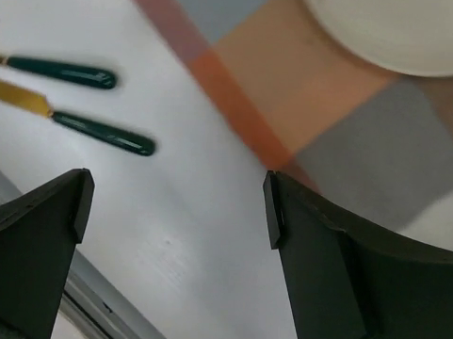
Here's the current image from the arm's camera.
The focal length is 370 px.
Compared with the jaws, the spoon located at <4, 59> is off to the left.
Along where the gripper points, the separation between its tips and the spoon located at <4, 59> is fourteen centimetres.
